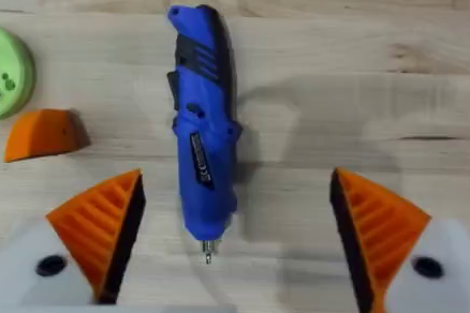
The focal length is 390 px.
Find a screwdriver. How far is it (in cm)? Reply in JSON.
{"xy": [205, 135], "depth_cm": 32.9}
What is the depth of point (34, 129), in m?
0.307
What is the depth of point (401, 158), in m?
0.363
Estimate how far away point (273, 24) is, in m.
0.358
